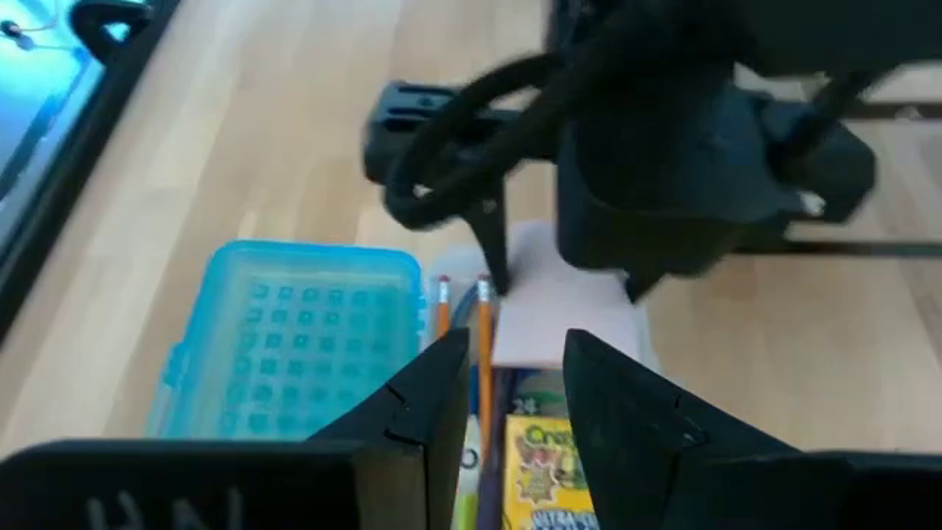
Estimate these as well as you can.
- How deep is the blue lid relative to the fingertips, in the gripper's pointing direction?
- About 7.2 inches.
- How deep is the yellow-green crayon box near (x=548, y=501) relative to the fingertips, in the gripper's pointing direction?
- About 3.4 inches.
- Quick one: in the hand's frame, is the yellow-green crayon box up or down from the tool line, and how far?
- 5.3 inches down.
